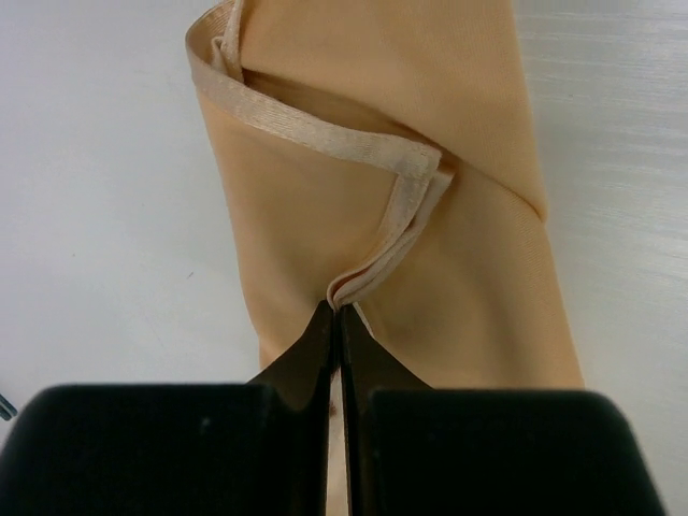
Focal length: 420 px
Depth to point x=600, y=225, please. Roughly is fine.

11 cm

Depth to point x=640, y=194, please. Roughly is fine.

10 cm

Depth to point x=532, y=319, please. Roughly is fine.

12 cm

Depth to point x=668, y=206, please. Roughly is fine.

10 cm

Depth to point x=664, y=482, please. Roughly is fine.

14 cm

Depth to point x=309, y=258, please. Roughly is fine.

14 cm

